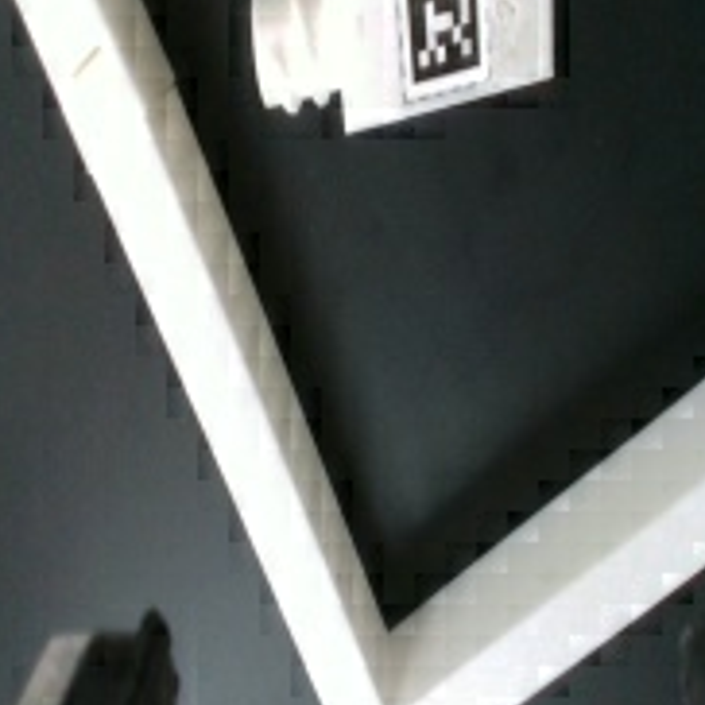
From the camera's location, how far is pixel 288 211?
22.3 cm

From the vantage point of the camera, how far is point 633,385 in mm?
234

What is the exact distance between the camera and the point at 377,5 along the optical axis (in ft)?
0.580

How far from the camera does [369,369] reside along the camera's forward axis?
23.7cm

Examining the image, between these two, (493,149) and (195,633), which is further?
(195,633)

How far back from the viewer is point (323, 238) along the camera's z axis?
22.5 cm

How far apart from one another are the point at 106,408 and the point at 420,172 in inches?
5.18

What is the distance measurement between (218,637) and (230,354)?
9.5 centimetres

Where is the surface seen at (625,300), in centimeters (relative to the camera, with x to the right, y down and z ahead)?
(10.4, -1.1, 22.7)

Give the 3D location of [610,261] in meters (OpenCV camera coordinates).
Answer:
(0.096, -0.019, 0.223)

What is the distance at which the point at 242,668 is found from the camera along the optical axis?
0.272 metres

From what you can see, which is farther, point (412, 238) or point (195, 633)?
point (195, 633)

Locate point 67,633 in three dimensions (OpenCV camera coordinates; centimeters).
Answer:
(-12.1, 6.7, 26.9)

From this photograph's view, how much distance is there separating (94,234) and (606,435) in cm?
19.9

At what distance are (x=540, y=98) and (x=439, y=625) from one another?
0.402ft

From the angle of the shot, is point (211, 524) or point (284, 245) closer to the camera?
point (284, 245)

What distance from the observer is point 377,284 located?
0.751 ft

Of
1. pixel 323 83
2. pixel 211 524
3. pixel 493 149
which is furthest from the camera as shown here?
pixel 211 524

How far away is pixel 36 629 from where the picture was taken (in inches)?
10.60

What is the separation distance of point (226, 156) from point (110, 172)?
4.2cm

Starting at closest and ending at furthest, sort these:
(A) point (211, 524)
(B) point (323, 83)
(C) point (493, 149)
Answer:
1. (B) point (323, 83)
2. (C) point (493, 149)
3. (A) point (211, 524)

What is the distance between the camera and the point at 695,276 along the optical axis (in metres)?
0.224

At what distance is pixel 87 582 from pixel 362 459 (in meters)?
0.119
